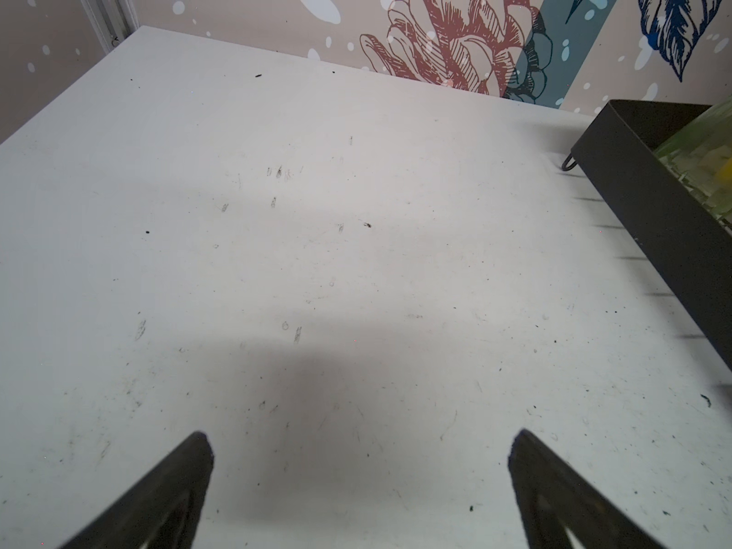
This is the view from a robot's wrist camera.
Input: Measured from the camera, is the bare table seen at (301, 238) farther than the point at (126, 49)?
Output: No.
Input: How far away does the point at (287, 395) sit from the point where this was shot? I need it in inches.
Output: 7.4
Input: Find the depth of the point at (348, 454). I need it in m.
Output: 0.177
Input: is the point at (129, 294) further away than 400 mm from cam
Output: No.
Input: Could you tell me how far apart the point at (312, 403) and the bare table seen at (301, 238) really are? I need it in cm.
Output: 12.0
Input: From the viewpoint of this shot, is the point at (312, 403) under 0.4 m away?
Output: Yes.
